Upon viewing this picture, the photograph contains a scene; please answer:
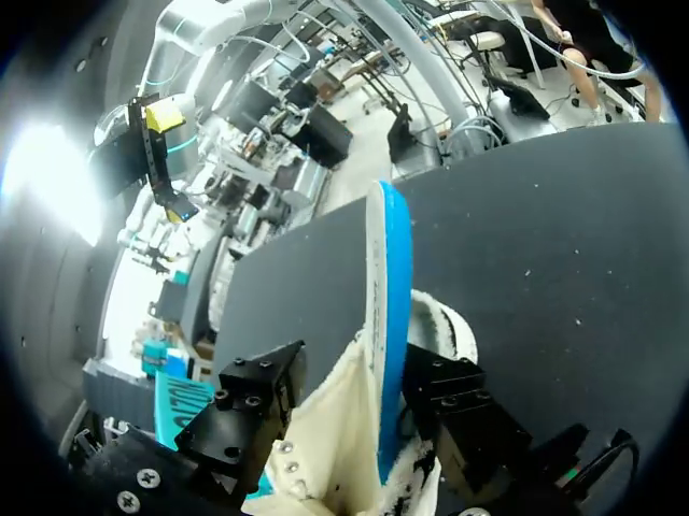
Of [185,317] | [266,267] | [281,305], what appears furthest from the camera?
[185,317]

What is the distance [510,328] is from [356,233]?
19.8 cm

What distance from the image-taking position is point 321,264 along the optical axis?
29.9 cm

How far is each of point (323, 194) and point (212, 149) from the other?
1.117 meters

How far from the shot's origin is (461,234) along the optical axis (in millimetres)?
176

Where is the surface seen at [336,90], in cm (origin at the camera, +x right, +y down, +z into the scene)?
(-28.9, -352.5, 363.3)

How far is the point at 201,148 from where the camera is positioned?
52.14 inches

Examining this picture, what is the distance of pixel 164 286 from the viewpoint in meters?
1.570

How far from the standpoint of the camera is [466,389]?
0.226 ft

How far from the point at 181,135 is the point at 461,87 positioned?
95.7 centimetres

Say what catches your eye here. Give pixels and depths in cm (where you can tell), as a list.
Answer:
- cream collar (345, 429)
- upright insole (393, 280): 7.5 cm

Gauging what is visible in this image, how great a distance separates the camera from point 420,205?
219mm

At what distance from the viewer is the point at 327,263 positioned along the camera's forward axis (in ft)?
0.949

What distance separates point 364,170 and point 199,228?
3.636 m

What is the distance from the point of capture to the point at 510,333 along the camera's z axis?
0.395 ft

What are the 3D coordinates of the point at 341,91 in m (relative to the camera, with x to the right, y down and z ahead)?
(-0.170, -3.306, 3.445)

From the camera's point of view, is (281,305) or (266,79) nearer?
(281,305)
